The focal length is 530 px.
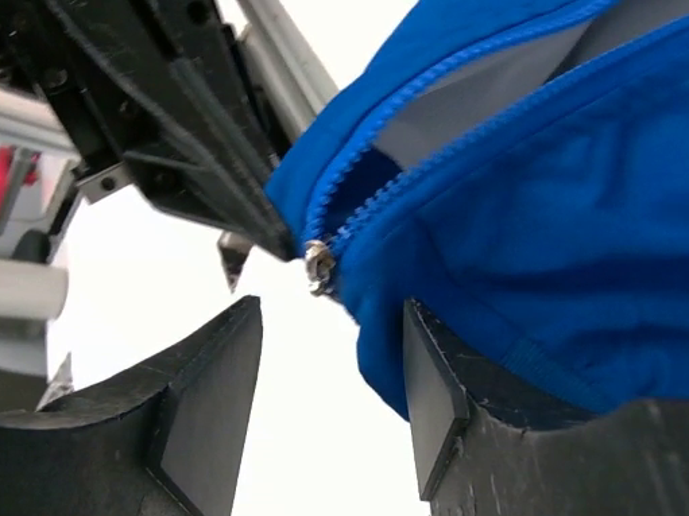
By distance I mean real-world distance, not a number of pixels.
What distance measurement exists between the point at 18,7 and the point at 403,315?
156mm

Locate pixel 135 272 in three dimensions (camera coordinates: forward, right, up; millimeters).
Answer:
(614, -242, -17)

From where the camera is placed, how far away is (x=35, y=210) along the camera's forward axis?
1202 mm

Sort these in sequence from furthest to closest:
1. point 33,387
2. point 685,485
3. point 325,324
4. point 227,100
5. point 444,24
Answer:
1. point 33,387
2. point 325,324
3. point 227,100
4. point 444,24
5. point 685,485

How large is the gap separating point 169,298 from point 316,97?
0.26 m

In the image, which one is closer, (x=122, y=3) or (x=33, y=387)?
(x=122, y=3)

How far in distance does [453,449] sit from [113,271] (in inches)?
26.31

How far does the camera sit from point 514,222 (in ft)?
0.51

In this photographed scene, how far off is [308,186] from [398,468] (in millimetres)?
197

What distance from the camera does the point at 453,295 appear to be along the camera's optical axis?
160 millimetres

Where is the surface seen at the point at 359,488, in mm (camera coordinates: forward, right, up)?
(306, 8, -132)

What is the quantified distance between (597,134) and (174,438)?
0.463ft

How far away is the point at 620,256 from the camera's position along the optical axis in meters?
0.16

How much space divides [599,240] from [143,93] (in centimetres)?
14.6

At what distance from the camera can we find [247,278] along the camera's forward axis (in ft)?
1.43

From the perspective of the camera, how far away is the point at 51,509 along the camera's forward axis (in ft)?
0.17

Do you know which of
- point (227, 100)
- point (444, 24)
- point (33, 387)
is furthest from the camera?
point (33, 387)

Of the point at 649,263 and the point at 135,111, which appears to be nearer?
the point at 649,263

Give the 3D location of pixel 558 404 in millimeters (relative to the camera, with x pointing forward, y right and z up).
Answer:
(76, 31, -21)

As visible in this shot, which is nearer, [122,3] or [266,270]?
[122,3]

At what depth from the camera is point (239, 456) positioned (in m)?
0.12

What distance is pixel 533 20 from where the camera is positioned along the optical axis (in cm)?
13.7

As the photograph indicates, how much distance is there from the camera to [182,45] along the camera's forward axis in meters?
0.17
